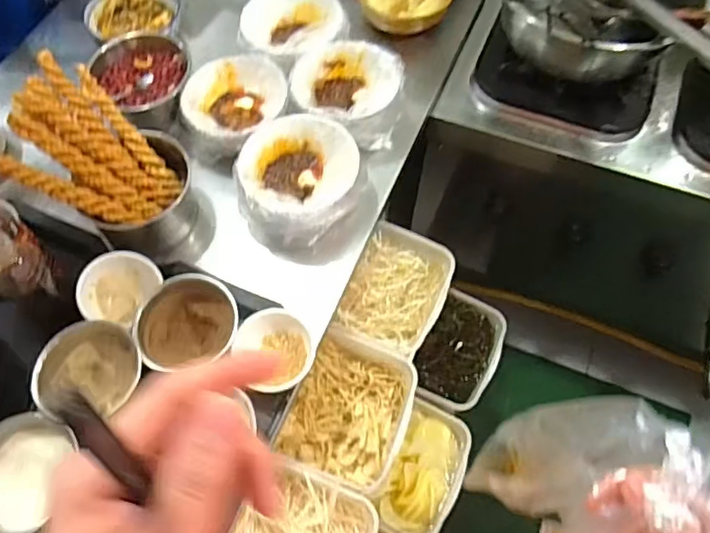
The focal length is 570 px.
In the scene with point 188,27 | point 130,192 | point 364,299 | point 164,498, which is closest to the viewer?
point 164,498

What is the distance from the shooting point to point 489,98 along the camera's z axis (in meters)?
1.031

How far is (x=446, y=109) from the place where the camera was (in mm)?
1112

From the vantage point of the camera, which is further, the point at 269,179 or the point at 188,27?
the point at 188,27

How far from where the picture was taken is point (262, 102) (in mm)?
965

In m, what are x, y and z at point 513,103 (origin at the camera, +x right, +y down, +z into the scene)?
(0.271, -0.285, 1.025)

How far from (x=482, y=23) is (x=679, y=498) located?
0.952 metres

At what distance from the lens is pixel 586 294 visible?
4.936 ft

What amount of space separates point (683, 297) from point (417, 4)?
0.897 m

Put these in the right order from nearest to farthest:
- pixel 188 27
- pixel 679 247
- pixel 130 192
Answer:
pixel 130 192 < pixel 188 27 < pixel 679 247

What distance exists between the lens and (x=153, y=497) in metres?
0.204

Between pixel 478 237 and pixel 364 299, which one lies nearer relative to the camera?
pixel 364 299

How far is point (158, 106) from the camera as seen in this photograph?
925 millimetres

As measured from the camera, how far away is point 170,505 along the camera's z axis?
0.204 meters

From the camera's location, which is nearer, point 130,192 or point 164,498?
point 164,498

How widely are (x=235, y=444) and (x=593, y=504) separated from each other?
209mm

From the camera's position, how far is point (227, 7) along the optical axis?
112.0 centimetres

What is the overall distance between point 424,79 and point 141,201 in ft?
2.033

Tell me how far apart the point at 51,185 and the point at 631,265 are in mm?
1264

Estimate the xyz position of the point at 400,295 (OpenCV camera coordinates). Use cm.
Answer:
(6.7, 4.5, 91.3)

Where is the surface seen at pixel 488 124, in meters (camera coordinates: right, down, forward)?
(0.239, -0.261, 1.076)

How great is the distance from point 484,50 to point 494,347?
1.676 feet

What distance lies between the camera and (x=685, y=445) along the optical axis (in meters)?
0.317
